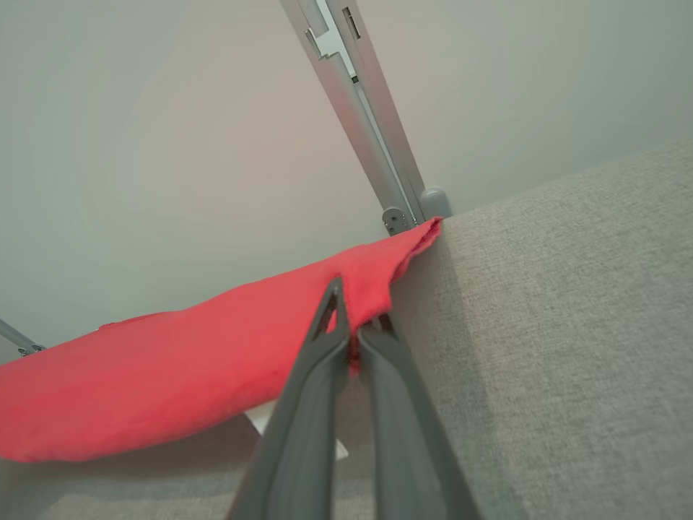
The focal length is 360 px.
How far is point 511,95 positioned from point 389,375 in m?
0.493

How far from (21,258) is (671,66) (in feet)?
3.646

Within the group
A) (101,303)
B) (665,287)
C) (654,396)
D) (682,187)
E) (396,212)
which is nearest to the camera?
(654,396)

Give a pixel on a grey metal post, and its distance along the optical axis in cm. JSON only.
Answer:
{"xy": [362, 116], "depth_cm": 48.7}

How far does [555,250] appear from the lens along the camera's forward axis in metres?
0.198

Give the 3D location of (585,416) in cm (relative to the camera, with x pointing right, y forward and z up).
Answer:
(8.8, 13.0, -5.8)

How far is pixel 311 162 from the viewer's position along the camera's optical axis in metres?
0.529

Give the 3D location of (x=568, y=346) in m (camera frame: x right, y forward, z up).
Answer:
(0.096, 0.153, -0.037)

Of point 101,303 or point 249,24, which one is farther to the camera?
point 101,303

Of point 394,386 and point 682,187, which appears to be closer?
point 394,386

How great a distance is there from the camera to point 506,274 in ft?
0.660

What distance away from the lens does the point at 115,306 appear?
762mm

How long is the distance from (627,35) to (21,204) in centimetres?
94.3

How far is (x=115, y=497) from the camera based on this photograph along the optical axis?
20.2 cm

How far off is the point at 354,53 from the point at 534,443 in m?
0.454

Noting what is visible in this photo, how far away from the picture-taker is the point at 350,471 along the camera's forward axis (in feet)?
0.505

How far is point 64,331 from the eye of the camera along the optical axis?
32.89 inches

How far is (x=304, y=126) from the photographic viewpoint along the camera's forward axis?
497 mm
